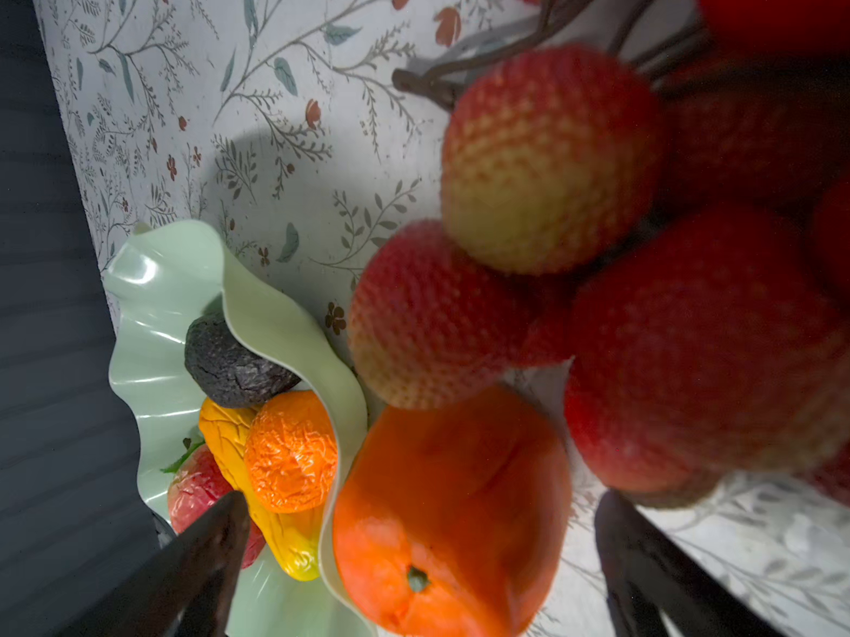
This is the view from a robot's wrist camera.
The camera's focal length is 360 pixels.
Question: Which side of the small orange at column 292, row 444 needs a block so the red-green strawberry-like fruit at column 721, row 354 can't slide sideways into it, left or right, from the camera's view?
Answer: right

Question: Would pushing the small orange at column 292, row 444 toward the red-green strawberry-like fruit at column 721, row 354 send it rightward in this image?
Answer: yes

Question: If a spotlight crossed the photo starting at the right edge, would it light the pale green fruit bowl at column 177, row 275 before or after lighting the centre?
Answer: after

